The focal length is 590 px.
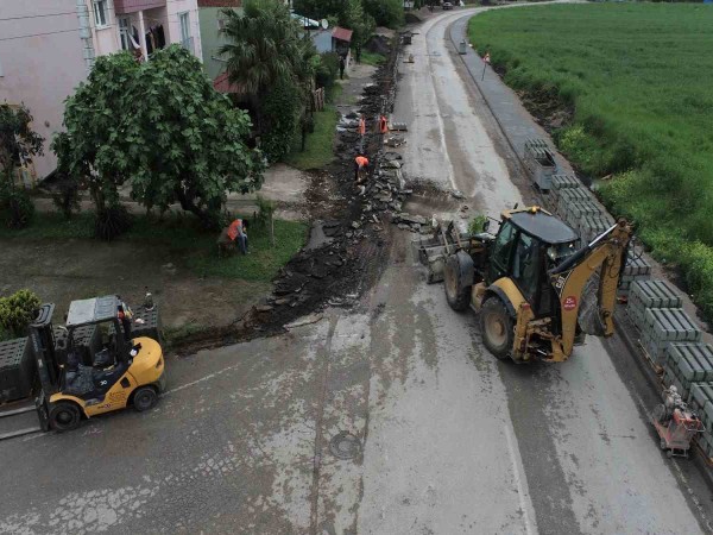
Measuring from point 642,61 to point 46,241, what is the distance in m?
41.7

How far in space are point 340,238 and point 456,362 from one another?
20.9 feet

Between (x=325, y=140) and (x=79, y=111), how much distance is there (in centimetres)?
1242

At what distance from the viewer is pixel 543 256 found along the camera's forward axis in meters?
10.2

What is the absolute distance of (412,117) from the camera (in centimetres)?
2971

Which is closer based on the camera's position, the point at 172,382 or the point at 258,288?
the point at 172,382

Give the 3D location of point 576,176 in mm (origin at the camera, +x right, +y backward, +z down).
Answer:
(8431, -22369, -3476)

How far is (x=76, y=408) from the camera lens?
383 inches

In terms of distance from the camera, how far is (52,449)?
943 centimetres

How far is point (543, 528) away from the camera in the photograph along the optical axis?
8.12 m

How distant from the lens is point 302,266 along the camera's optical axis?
49.6 ft

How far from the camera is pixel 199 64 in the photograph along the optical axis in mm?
14775

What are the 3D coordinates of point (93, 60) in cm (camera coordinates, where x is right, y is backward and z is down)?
(-807, -1807, -636)

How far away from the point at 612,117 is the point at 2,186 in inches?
916

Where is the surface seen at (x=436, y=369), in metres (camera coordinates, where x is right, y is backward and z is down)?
(1.56, -11.36, 1.97)

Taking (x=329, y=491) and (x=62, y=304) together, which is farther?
(x=62, y=304)

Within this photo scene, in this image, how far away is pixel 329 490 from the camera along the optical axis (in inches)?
342

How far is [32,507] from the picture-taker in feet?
27.7

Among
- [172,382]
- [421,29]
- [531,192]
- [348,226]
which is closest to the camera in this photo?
[172,382]

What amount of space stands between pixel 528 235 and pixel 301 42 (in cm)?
1646

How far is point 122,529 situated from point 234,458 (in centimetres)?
183

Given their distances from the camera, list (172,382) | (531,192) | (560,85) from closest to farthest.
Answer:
(172,382), (531,192), (560,85)

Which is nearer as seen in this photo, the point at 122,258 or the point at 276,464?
the point at 276,464
